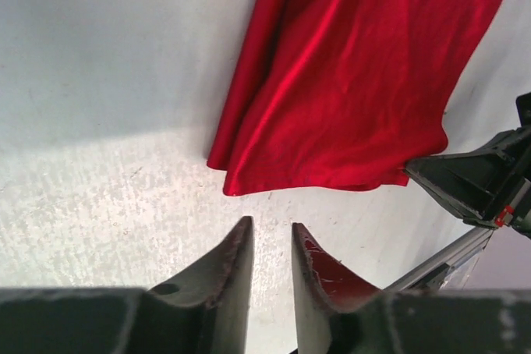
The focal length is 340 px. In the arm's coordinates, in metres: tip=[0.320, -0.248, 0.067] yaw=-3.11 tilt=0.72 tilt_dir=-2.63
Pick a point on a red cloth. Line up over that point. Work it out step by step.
Red cloth: at (350, 65)
Spot straight below the gripper: (220, 185)
Gap right in the picture ≈ 0.103 m
Gap up in the picture ≈ 0.046 m
Picture right, in the arm's axes = (cos(yaw), sin(yaw)) = (cos(-3.11), sin(-3.11)) = (-1.000, -0.032)
Picture up, in the arm's axes = (-sin(yaw), cos(yaw)) = (0.032, -1.000)
Move = gap right · picture right + gap up · picture up = 0.103 · (-1.000, -0.032) + 0.046 · (0.032, -1.000) = (-0.102, -0.049) m
New position = tip + move = (0.320, -0.248) + (-0.102, -0.049) = (0.218, -0.297) m
Length of the move = √((-0.102)² + (-0.049)²) = 0.113 m
Already lined up (within 0.02 m)? 0.113 ≥ 0.02, so no
